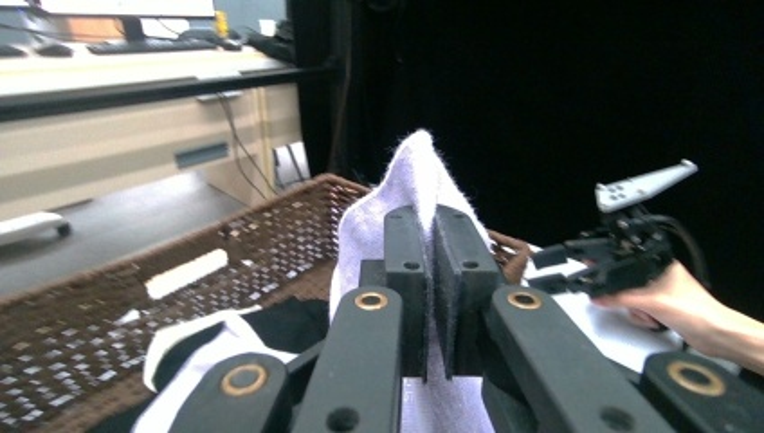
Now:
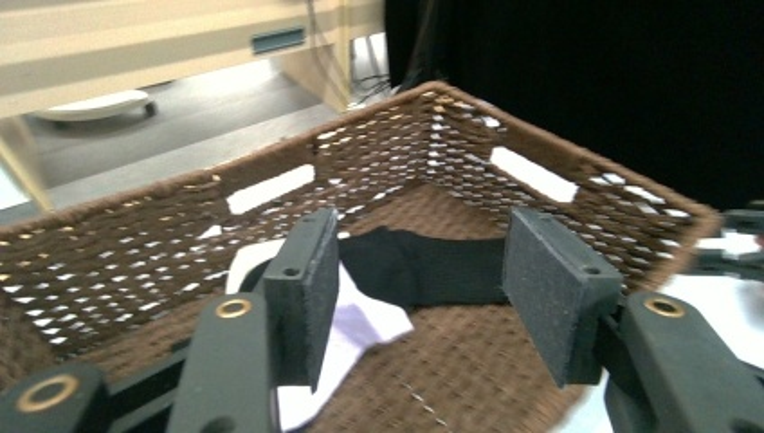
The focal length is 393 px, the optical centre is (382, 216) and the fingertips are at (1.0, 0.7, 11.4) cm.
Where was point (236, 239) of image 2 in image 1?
[155, 321]
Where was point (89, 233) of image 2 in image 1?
[7, 325]
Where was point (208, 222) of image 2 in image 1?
[126, 307]
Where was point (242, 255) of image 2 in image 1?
[160, 337]
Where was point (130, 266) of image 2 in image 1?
[45, 355]
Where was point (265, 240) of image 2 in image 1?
[183, 321]
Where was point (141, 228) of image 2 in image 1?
[59, 317]
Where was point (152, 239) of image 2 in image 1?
[69, 327]
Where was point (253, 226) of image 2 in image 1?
[171, 308]
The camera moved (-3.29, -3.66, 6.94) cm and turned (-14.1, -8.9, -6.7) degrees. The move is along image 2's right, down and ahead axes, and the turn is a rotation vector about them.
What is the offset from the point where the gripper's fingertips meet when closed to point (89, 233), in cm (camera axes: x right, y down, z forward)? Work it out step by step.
Match in image 1: (7, 325)
Lens distortion: small
Corrected for the turn = (7, 325) rotated by (14.1, 8.9, 6.7) degrees = (112, 184)
Parallax in y = 184 - 233 = -49 px
Pixels from centre = 184 - 216 = -32 px
Depth = (focal length × move down - pixels from centre × move ahead) / parallax = (393 × (-3.66) - (-32) × 6.94) / (-49) = (-1438.38 - (-222.08)) / (-49) = -1216.3 / (-49) = 24.8 cm
Right of the camera ≈ -18.7 cm
Down from the camera ≈ 1.1 cm
From the fingertips = (right, down, depth) - fingertips = (-18.7, 1.1, 24.8) - (1.0, 0.7, 11.4) = (-19.7, 0.4, 13.4) cm
Would the fingertips close on that exact spot? no
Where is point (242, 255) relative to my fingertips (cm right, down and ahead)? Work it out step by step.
Match in image 1: (160, 337)
Lens distortion: small
Corrected for the turn = (160, 337) rotated by (14.1, 8.9, 6.7) degrees = (235, 212)
Parallax in y = 212 - 255 = -43 px
Pixels from centre = 212 - 216 = -4 px
Depth = (focal length × move down - pixels from centre × move ahead) / parallax = (393 × (-3.66) - (-4) × 6.94) / (-43) = (-1438.38 - (-27.76)) / (-43) = -1410.62 / (-43) = 32.8 cm
Right of the camera = (x - centre x) × depth / focal length = (242 - 382) × 32.8 / 393 = -11.7 cm
Down from the camera = (y - centre y) × depth / focal length = (255 - 216) × 32.8 / 393 = 3.3 cm
From the fingertips = (right, down, depth) - fingertips = (-11.7, 3.3, 32.8) - (1.0, 0.7, 11.4) = (-12.7, 2.6, 21.4) cm
Would the fingertips close on that exact spot? no
